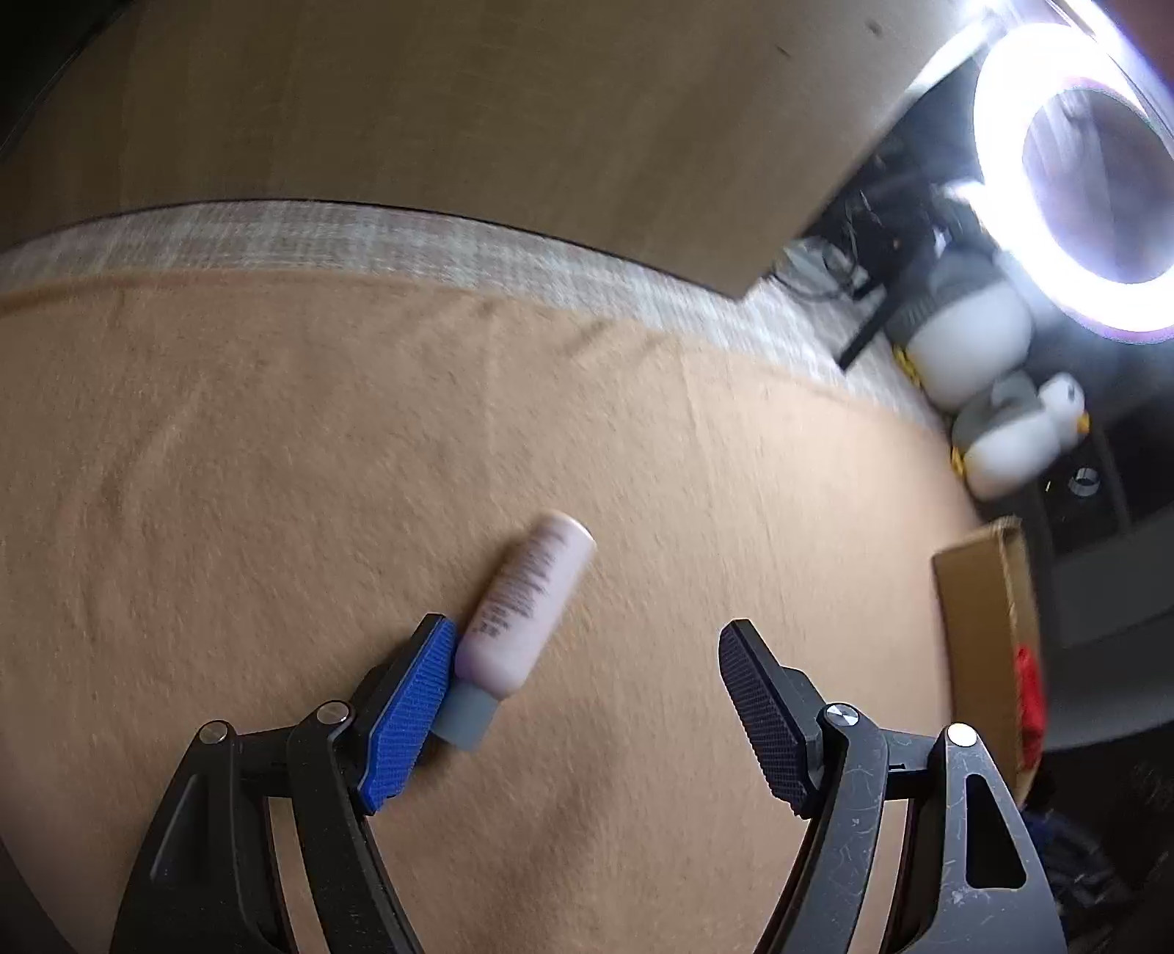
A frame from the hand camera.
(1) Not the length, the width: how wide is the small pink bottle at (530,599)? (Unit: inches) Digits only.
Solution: 0.8
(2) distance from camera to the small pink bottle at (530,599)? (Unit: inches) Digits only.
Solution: 4.4
